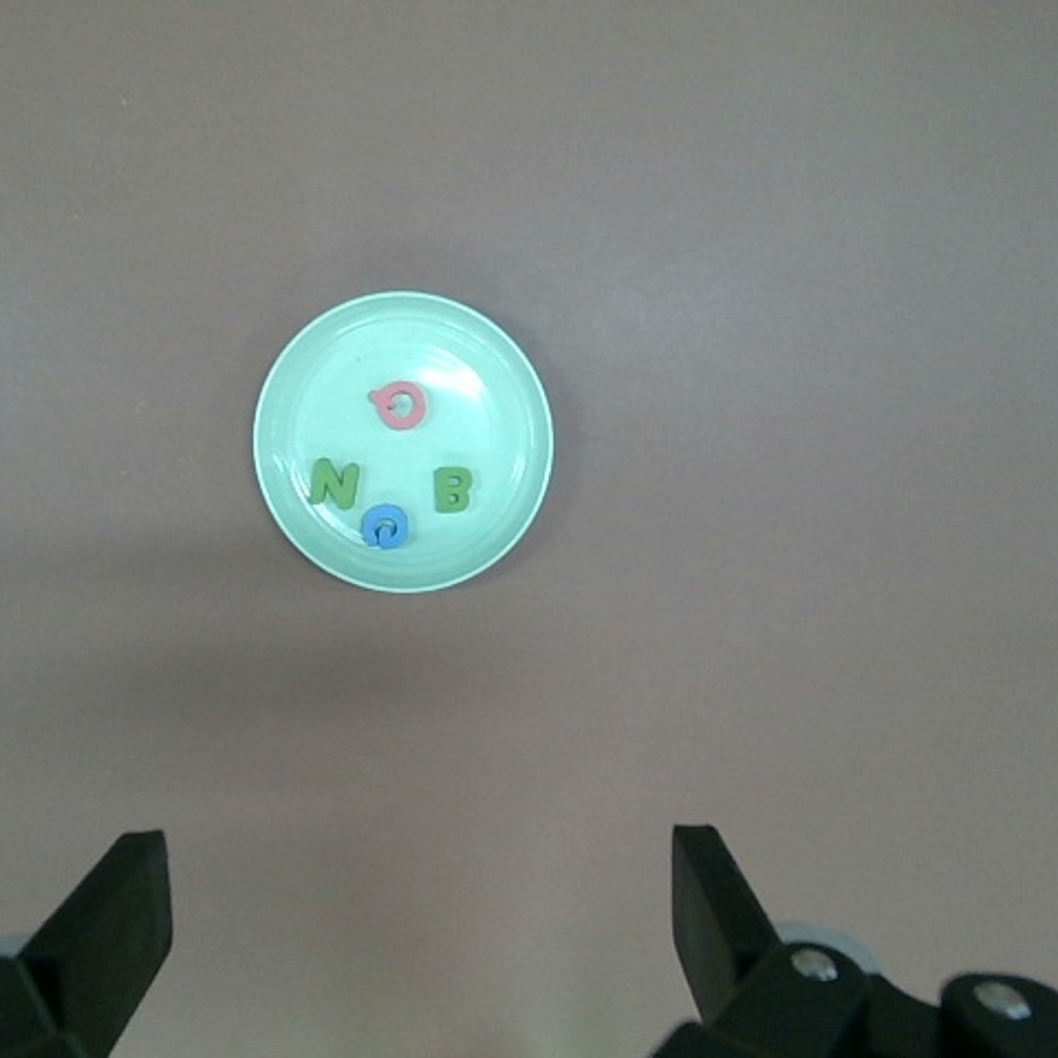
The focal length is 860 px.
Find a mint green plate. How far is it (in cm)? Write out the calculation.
Pixel: (294, 395)
Opposite edges: (296, 336), (509, 549)
Span in the image = √((509 − 296)² + (549 − 336)²) = 301 px
Actual span ≈ 19.9 cm
Distance from the camera = focal length × actual span ÷ span in the image = 860 × 19.9 ÷ 301 = 56.9 cm
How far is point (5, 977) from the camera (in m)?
0.10
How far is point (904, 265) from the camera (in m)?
0.57
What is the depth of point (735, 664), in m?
0.61
